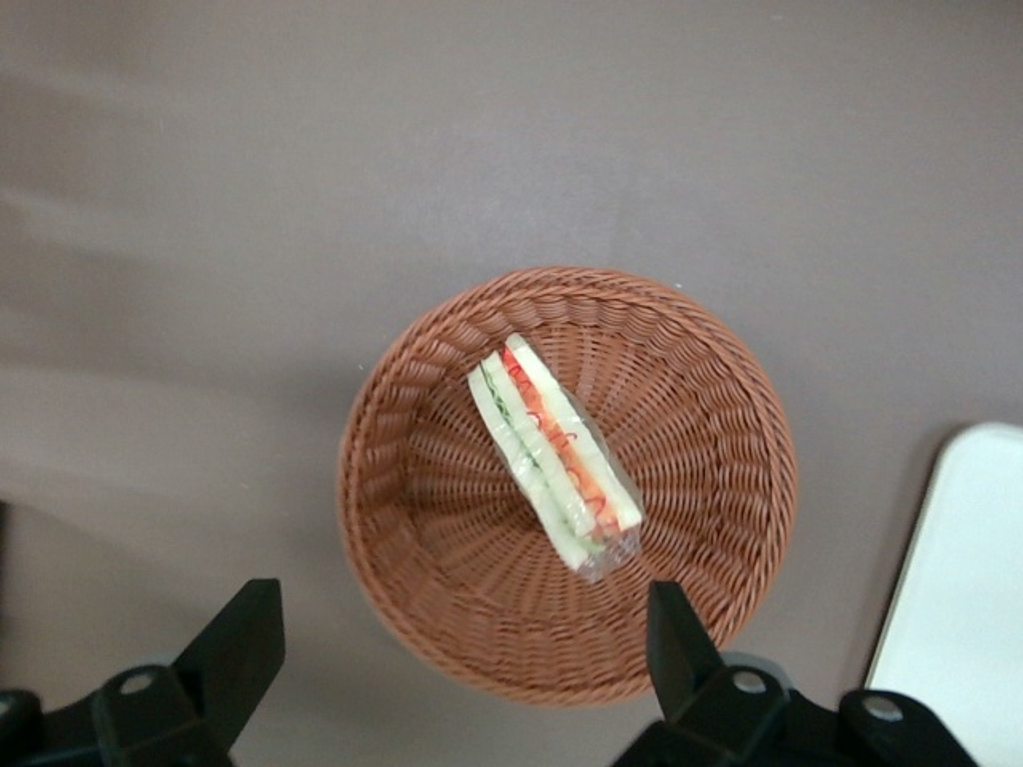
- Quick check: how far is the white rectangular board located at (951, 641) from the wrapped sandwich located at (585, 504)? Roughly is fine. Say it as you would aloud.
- three hundred forty-three millimetres
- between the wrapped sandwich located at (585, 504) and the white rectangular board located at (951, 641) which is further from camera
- the white rectangular board
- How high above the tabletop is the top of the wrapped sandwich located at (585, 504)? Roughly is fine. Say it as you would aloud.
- one hundred twenty-nine millimetres
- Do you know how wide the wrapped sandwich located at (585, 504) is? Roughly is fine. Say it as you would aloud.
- fifty-four millimetres
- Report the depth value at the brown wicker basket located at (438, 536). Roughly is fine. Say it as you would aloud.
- four hundred forty-four millimetres
